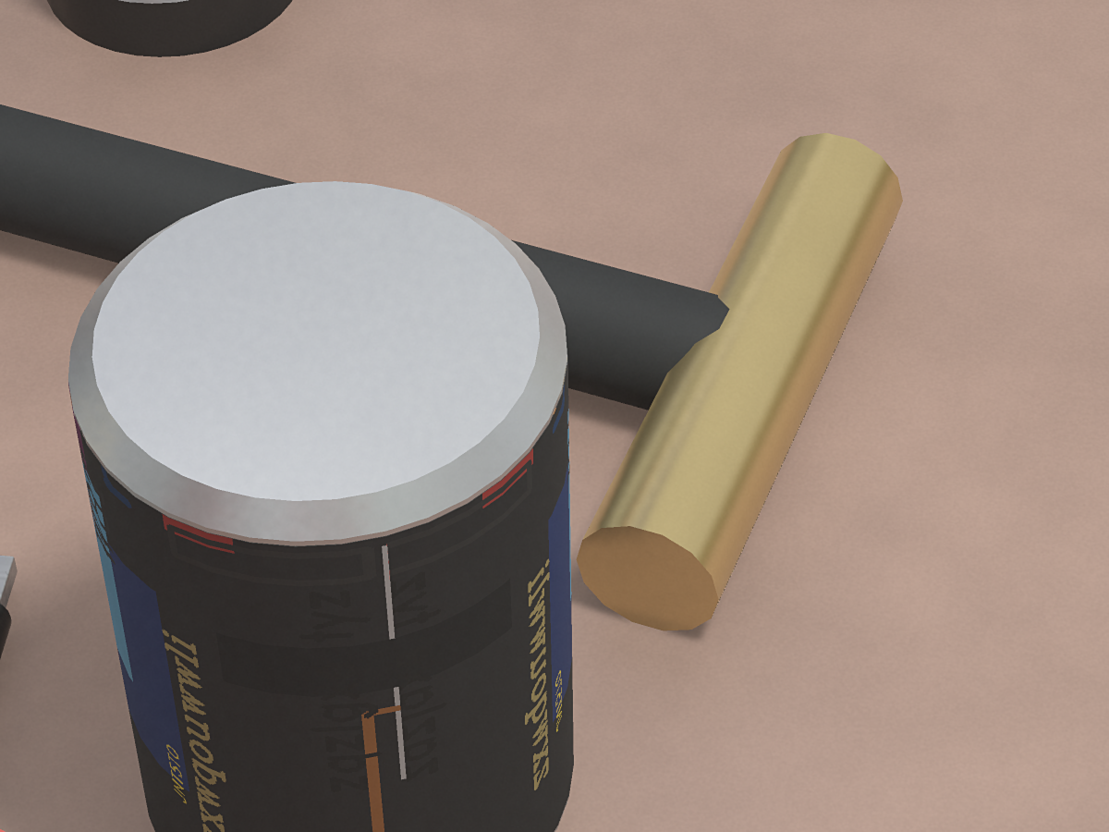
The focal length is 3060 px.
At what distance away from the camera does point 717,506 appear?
0.543 metres

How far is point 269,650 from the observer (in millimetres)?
448

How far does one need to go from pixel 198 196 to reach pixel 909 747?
17.7 cm

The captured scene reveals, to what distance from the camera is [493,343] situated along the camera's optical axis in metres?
0.450

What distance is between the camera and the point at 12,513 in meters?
0.575

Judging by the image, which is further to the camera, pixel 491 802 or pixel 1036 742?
pixel 1036 742

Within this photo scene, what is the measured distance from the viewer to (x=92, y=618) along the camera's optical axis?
55.7 centimetres

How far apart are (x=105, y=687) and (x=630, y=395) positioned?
0.113 m

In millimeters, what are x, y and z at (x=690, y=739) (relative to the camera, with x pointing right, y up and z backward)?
(24, -57, -537)

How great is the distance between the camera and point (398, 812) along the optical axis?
0.479 meters

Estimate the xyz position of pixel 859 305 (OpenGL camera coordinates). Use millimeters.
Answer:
(61, 22, -610)

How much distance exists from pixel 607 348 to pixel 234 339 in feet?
0.446

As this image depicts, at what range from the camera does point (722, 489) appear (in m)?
0.545

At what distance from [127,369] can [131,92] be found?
8.66 inches

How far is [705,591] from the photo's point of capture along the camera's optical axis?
21.29 inches

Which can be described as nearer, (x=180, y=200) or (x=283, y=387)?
(x=283, y=387)

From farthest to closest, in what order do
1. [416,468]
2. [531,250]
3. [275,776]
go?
[531,250]
[275,776]
[416,468]

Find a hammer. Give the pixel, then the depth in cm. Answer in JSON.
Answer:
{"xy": [622, 331], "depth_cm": 57.3}
